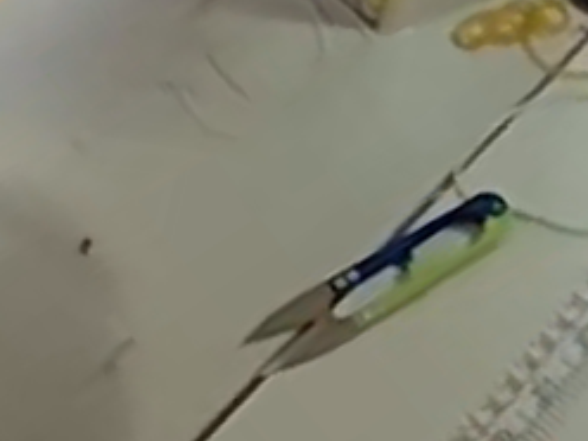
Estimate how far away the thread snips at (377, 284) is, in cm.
54.8
